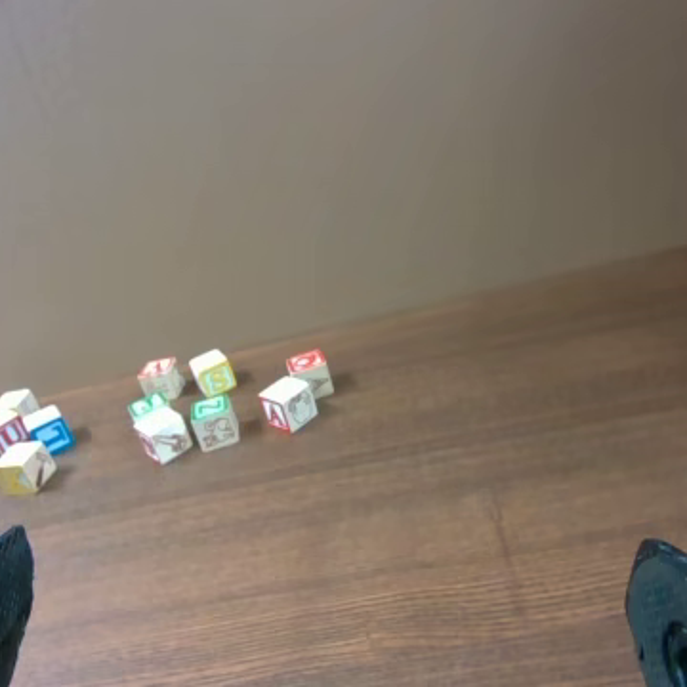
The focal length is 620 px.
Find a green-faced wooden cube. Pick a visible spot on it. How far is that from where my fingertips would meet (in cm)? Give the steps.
Where the fingertips would meet: pixel (328, 568), depth ≈ 9.5 cm
Green-faced wooden cube: pixel (214, 422), depth ≈ 47.5 cm
Ahead = object depth − fingertip depth = 47.5 − 9.5 = 38.0 cm
Right of the fingertips ≈ -8.8 cm
Down from the fingertips ≈ 2.7 cm
Total distance = √(ahead² + right² + down²) = √(38.0² + (-8.8)² + 2.7²) = 39.1 cm
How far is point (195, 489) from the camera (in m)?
0.442
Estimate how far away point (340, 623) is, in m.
0.309
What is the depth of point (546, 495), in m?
0.353
